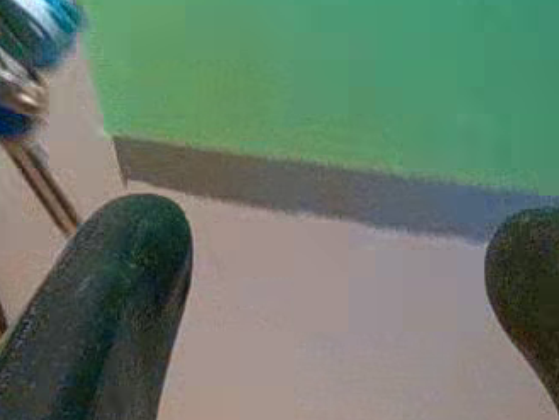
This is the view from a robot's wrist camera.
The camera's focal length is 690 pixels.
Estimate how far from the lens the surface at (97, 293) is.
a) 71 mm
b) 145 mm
a)
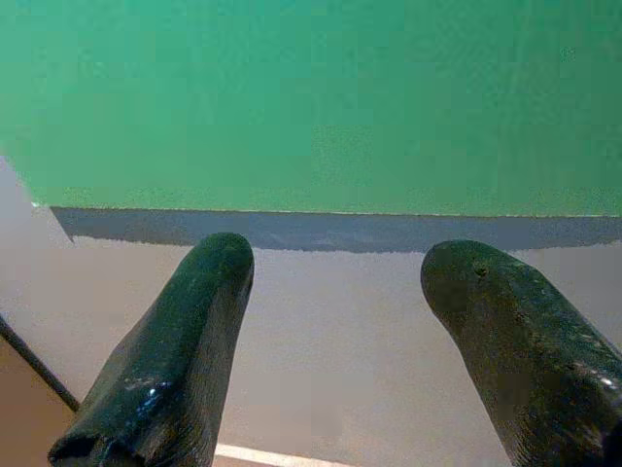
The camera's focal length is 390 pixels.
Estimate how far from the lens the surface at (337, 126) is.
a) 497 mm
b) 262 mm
b)
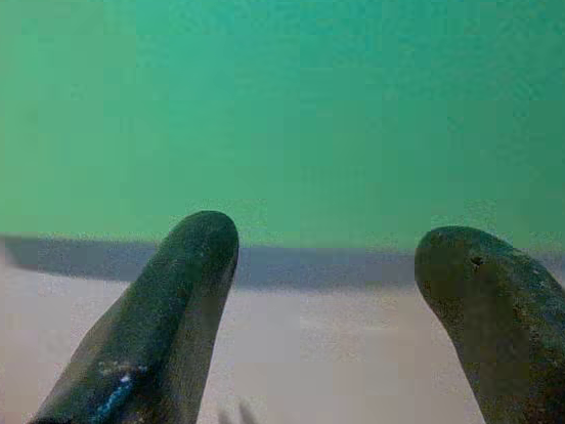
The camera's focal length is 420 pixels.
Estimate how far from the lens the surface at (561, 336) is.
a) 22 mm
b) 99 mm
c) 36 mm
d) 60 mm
d)
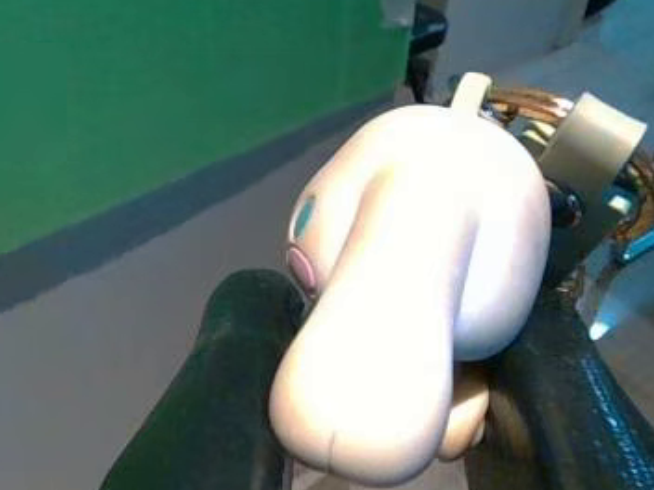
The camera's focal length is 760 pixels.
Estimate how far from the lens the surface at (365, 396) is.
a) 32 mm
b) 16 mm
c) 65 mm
c)
